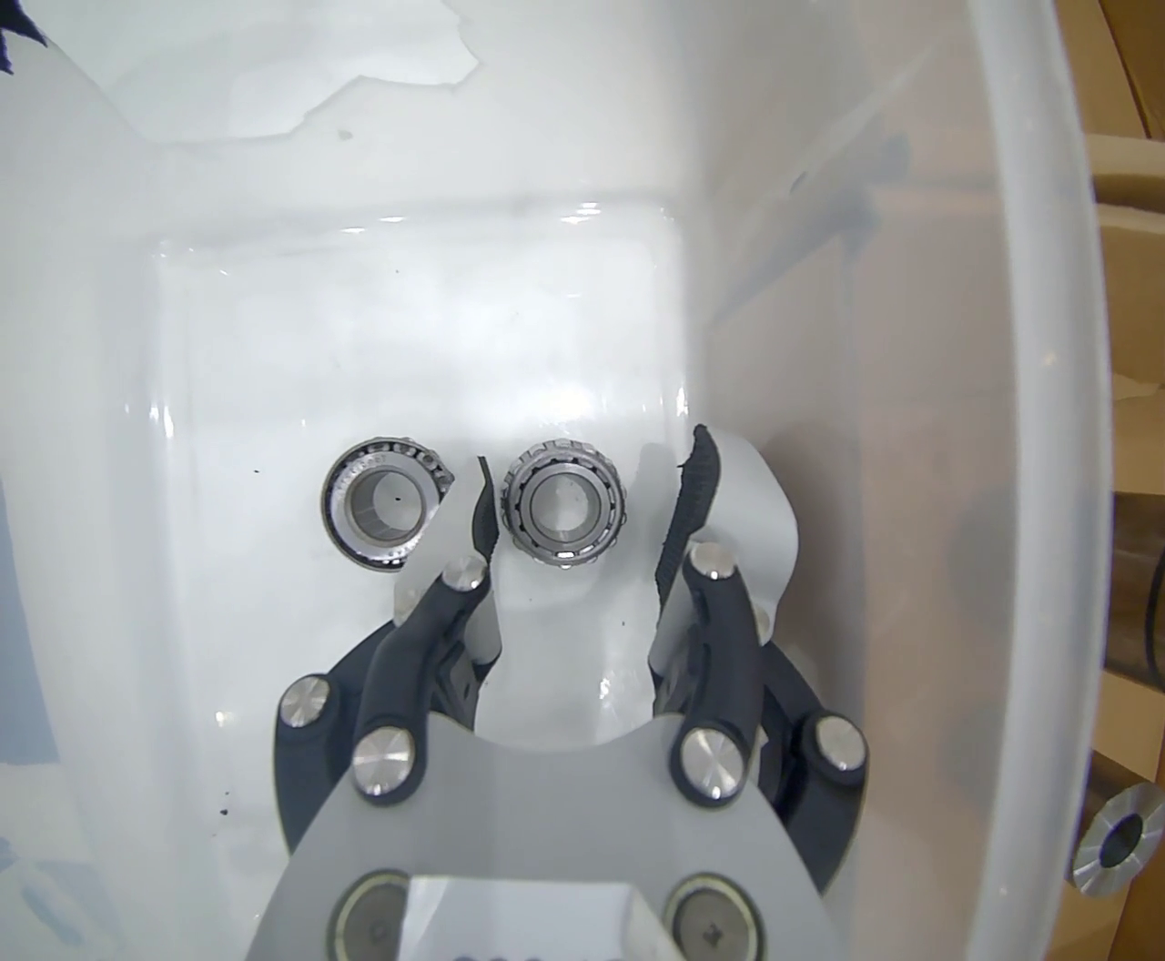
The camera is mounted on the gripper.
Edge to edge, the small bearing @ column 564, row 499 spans 36 mm.
